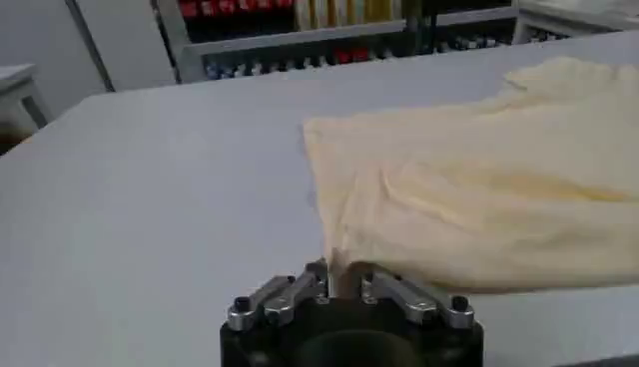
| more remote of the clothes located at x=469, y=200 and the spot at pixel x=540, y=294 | clothes located at x=469, y=200 |
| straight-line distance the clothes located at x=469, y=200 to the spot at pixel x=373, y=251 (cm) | 10.6 |
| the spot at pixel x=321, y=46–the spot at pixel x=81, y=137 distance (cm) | 123.4 |
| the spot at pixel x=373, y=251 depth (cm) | 24.4 |
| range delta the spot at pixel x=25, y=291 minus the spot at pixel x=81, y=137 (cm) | -22.6 |
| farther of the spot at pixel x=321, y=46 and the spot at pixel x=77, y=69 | spot at pixel x=77, y=69 |
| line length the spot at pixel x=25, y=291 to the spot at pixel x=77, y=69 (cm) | 210.6 |
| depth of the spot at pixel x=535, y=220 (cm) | 26.0 |
